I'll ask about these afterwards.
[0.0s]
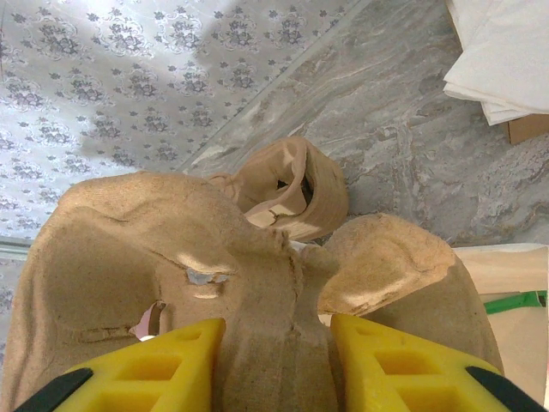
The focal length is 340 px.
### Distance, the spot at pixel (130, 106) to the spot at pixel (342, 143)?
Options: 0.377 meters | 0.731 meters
0.377 meters

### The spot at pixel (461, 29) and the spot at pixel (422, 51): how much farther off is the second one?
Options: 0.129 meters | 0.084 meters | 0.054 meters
0.084 meters

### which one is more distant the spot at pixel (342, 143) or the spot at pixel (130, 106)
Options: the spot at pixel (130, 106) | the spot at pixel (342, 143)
the spot at pixel (130, 106)

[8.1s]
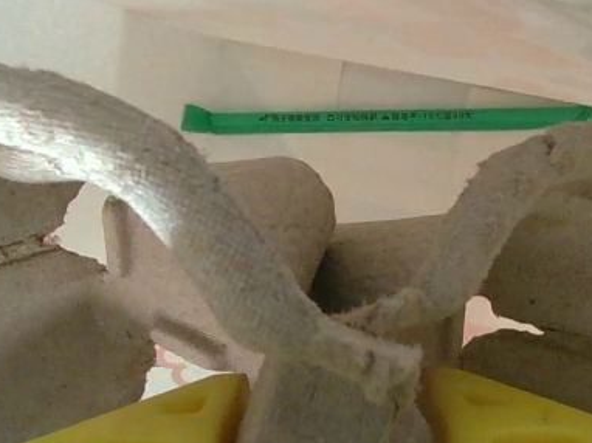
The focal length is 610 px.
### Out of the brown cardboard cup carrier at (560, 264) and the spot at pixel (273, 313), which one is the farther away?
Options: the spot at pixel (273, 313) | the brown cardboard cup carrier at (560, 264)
the brown cardboard cup carrier at (560, 264)

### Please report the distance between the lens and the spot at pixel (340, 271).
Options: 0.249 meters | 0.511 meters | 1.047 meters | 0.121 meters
0.121 meters

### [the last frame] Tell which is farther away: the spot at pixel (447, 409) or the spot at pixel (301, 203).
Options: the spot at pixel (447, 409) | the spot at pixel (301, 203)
the spot at pixel (301, 203)

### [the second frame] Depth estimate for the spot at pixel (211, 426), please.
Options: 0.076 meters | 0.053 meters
0.076 meters

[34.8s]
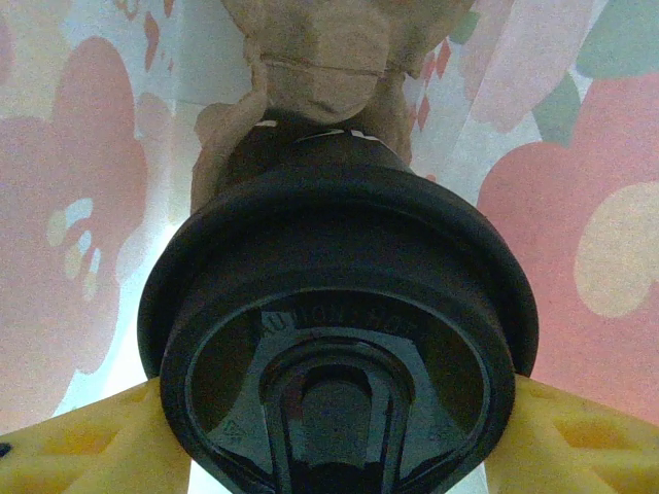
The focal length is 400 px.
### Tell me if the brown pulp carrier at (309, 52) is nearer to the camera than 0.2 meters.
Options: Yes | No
Yes

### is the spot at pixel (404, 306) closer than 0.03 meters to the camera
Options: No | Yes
No

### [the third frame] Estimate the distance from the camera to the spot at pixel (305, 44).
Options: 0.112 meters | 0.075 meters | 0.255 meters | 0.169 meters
0.112 meters

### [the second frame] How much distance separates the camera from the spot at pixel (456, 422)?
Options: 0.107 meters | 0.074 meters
0.074 meters

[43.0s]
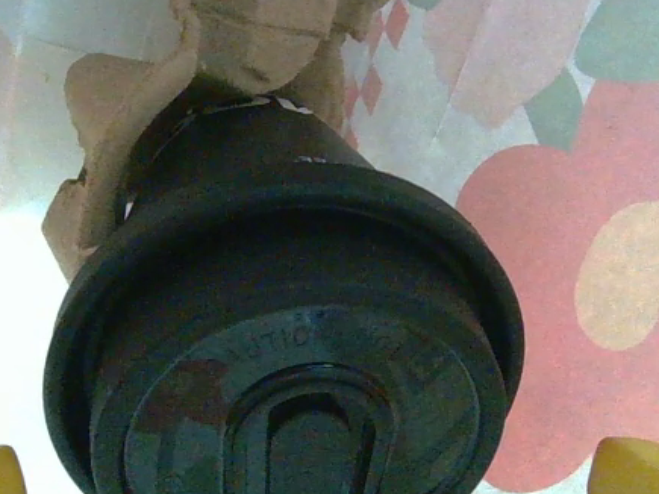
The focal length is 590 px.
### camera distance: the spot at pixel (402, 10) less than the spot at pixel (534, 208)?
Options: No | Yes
Yes

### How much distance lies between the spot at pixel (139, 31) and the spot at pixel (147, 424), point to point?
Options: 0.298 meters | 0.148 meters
0.148 meters

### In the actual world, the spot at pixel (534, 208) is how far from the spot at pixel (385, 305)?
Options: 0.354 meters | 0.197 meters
0.197 meters

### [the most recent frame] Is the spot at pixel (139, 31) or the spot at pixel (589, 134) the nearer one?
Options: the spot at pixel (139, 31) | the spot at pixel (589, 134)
the spot at pixel (139, 31)

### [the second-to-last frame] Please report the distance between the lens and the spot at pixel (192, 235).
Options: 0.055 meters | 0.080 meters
0.080 meters

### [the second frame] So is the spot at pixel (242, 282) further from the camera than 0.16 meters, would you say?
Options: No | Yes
No

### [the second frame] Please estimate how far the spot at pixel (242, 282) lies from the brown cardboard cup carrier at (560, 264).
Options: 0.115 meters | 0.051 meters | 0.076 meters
0.076 meters

